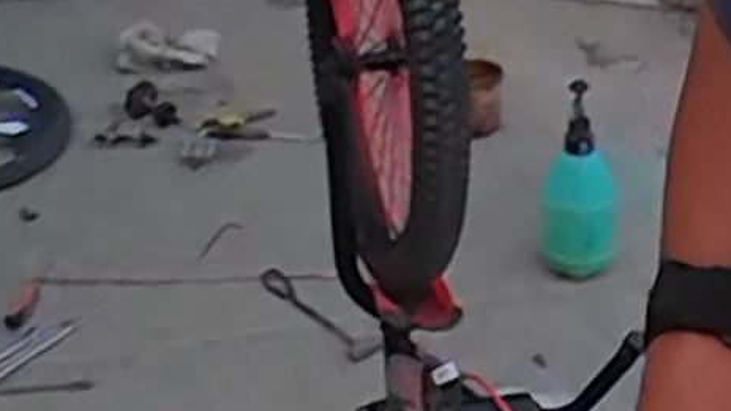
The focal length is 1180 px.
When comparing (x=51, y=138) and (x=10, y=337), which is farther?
(x=51, y=138)

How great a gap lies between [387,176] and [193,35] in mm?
1271

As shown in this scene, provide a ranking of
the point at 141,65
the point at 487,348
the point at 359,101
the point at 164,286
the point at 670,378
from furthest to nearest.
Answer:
1. the point at 141,65
2. the point at 164,286
3. the point at 487,348
4. the point at 359,101
5. the point at 670,378

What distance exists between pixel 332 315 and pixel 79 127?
654 mm

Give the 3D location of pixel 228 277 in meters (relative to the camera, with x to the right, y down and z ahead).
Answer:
(-0.226, 0.118, 1.928)

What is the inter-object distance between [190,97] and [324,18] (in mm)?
1056

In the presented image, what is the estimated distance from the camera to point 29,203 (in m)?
2.05

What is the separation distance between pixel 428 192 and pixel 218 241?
3.252ft

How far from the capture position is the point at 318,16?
4.277ft

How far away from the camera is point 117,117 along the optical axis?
2.17 metres

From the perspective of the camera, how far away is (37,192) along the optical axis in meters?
2.07

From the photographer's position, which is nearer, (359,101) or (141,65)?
(359,101)

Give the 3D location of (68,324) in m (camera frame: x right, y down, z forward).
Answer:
(-0.475, 0.190, 1.861)

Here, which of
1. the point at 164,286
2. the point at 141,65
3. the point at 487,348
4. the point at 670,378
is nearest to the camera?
the point at 670,378

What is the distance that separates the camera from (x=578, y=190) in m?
1.82

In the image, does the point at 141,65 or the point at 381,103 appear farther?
the point at 141,65

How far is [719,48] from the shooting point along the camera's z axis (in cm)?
42.3

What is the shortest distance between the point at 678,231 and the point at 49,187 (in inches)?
70.47

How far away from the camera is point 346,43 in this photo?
47.73 inches

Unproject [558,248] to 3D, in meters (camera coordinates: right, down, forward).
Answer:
(0.293, 0.067, 1.827)

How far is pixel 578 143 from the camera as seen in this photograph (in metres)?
1.78

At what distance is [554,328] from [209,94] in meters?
0.90

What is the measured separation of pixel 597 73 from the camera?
2311 millimetres
